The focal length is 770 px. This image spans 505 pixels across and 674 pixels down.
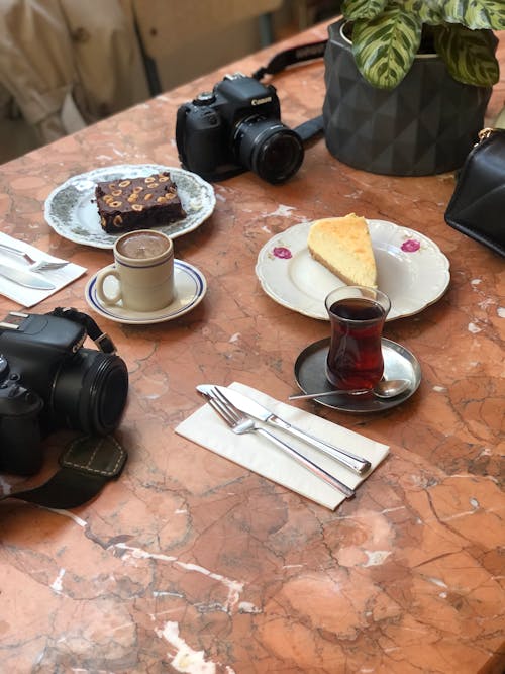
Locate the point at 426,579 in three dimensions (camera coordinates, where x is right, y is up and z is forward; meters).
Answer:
(0.17, -0.24, 0.75)

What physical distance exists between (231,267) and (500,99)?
0.77 m

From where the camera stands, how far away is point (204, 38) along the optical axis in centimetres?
295

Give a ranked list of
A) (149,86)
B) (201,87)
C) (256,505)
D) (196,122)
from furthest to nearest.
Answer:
(149,86), (201,87), (196,122), (256,505)

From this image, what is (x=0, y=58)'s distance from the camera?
215 cm

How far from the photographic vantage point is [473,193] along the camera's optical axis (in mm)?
1197

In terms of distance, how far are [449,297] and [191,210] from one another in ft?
1.50

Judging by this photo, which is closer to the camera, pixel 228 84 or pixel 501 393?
pixel 501 393

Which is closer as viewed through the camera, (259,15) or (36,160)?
(36,160)

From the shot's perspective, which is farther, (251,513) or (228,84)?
(228,84)

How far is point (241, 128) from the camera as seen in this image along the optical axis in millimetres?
1378

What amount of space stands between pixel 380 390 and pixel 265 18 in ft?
8.24

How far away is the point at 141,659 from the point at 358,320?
1.48 feet

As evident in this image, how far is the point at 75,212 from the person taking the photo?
131 cm

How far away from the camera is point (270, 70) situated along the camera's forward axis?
1720 mm

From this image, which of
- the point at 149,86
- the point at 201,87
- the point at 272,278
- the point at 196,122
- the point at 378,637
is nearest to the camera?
the point at 378,637

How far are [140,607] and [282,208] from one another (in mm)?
788

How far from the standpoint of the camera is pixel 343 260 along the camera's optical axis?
115cm

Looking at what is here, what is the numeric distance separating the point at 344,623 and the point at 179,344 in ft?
1.54

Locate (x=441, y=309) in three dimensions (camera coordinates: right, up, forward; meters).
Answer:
(0.27, 0.04, 1.11)

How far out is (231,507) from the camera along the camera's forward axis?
833 mm

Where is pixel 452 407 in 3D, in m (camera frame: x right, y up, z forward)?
(0.24, -0.09, 0.94)

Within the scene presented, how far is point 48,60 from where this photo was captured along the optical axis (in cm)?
222
